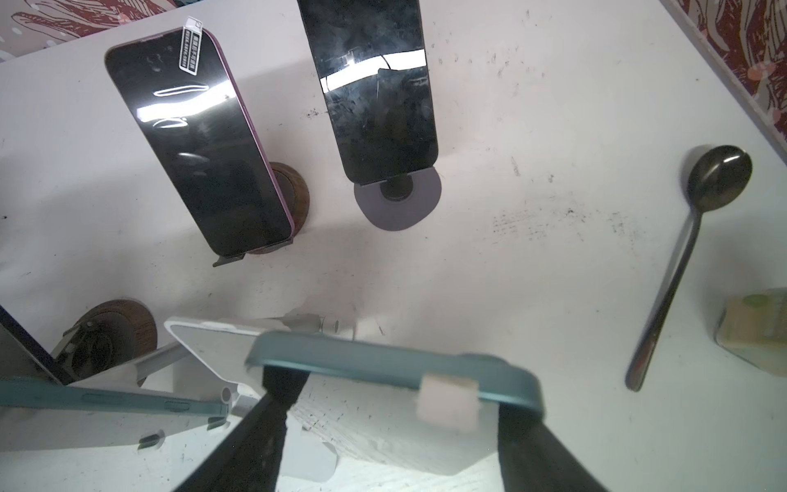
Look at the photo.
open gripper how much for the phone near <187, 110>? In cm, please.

Looks like 7.2 centimetres.

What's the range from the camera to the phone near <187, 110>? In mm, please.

Its depth is about 190 millimetres.

